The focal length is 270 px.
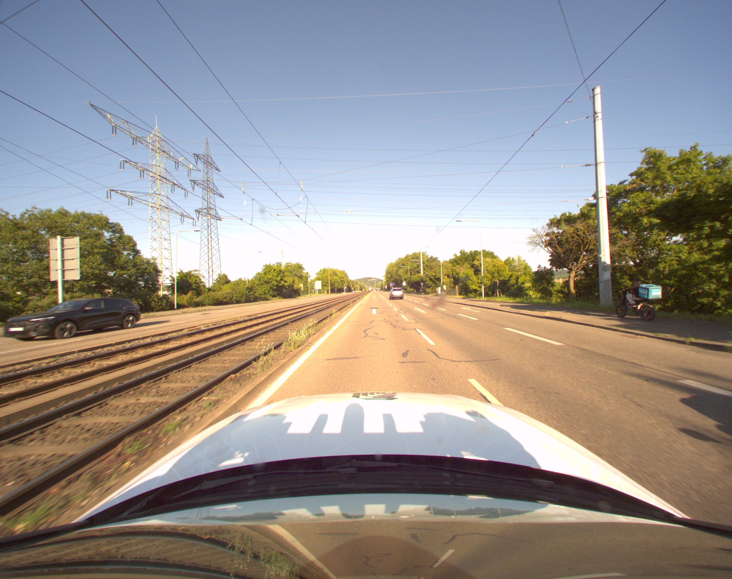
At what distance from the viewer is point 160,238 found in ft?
164

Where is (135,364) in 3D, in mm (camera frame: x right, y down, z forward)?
(-5107, 1639, 5945)

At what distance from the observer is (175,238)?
97.4 feet

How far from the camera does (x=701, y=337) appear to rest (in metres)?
7.05

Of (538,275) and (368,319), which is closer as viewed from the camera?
(368,319)

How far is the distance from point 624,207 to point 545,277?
10.4 m

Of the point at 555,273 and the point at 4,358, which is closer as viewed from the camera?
the point at 4,358

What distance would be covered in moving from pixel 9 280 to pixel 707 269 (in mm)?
48196

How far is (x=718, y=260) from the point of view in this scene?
34.2 ft

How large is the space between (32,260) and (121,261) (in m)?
6.44

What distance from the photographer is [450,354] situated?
615cm

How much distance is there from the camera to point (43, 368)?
237 inches

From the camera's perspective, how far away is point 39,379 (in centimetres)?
570

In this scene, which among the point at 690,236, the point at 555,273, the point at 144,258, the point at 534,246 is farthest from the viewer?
the point at 144,258

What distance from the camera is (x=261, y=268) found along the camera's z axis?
59.0 meters

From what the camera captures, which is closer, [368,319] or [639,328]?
[639,328]

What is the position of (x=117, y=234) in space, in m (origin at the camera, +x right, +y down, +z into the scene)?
(-29.54, -6.09, 31.89)

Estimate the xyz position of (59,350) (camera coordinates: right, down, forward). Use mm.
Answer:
(-9561, 1910, 8401)

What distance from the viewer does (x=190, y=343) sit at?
8.56 m

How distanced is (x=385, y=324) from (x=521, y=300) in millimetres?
15704

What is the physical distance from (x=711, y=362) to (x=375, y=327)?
27.7ft

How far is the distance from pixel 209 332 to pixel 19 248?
23.3 metres

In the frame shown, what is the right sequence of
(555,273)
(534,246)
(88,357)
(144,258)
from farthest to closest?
(144,258)
(555,273)
(534,246)
(88,357)
